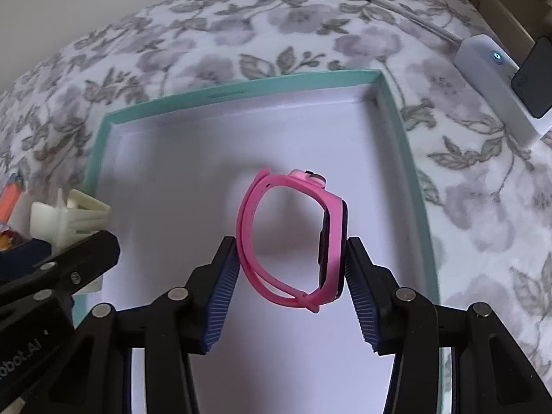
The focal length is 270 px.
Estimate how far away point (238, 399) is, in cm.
12.1
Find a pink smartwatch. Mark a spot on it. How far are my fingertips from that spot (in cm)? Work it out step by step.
Where the fingertips would meet: pixel (290, 246), depth ≈ 12.9 cm
Pink smartwatch: pixel (309, 182), depth ≈ 11.9 cm
Ahead = object depth - fingertip depth = 11.9 - 12.9 = -1.0 cm
Right of the fingertips ≈ 0.8 cm
Down from the fingertips ≈ -3.2 cm
Total distance = √(ahead² + right² + down²) = √((-1.0)² + 0.8² + (-3.2)²) = 3.4 cm
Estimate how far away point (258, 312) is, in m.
0.145
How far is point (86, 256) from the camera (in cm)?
9.1
